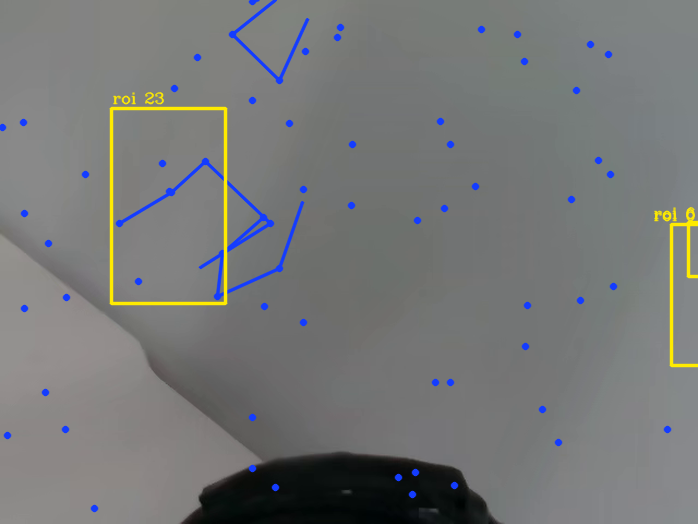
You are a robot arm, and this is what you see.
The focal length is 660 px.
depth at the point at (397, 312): 0.479 m
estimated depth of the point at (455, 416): 0.460 m
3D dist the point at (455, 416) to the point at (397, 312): 0.083 m
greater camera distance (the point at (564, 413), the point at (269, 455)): the point at (269, 455)
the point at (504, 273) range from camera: 0.442 m
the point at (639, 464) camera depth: 0.407 m
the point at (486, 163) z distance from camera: 0.446 m
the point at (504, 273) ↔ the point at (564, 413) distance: 0.097 m
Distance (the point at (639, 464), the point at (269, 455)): 0.271 m
